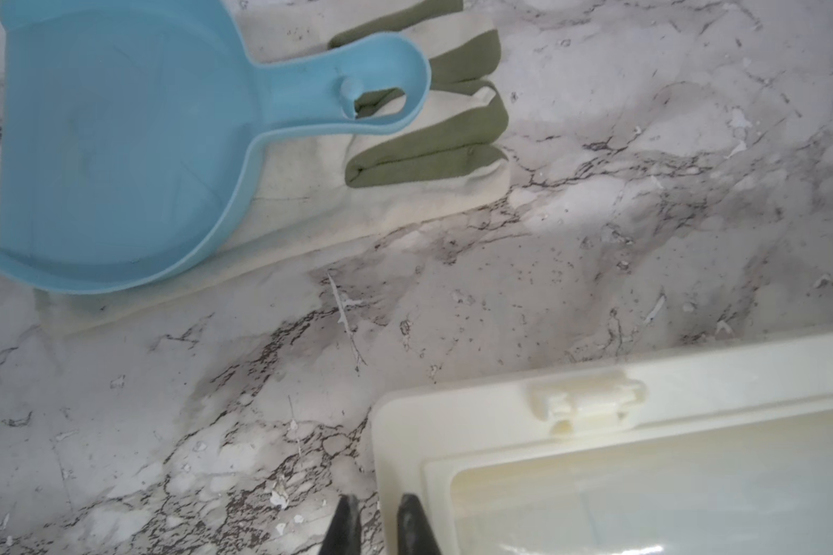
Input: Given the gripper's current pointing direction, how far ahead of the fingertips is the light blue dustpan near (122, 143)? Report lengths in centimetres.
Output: Around 12.6cm
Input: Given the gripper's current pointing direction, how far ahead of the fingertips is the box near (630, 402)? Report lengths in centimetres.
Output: Around 1.5cm
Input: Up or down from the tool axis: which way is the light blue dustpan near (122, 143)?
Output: Up
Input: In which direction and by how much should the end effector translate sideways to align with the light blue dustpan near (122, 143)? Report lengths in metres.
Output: Left: 0.121m
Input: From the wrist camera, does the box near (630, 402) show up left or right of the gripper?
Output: Right
